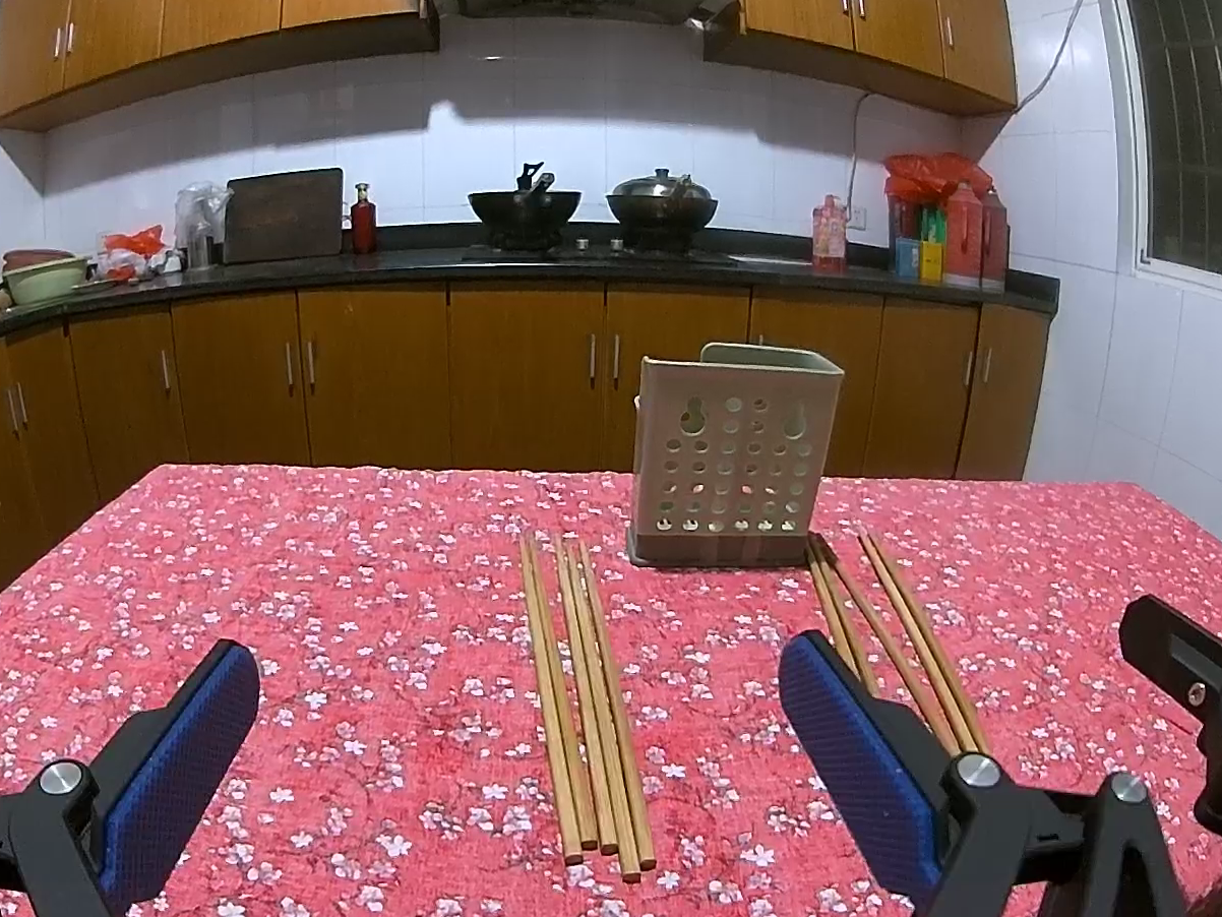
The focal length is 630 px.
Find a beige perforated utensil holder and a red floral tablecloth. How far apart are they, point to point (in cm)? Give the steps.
Beige perforated utensil holder: pixel (732, 462), depth: about 39.1 cm
Red floral tablecloth: pixel (319, 613), depth: about 36.3 cm
Difference across the image: about 27.6 cm
Depth difference = 39.1 - 36.3 = 2.8 cm
Distance = sqrt(difference across the image^2 + depth difference^2) = sqrt(27.6^2 + 2.8^2) = 27.7 cm
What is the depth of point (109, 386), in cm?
150.3
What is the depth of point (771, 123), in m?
1.818
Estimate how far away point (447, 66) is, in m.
1.752
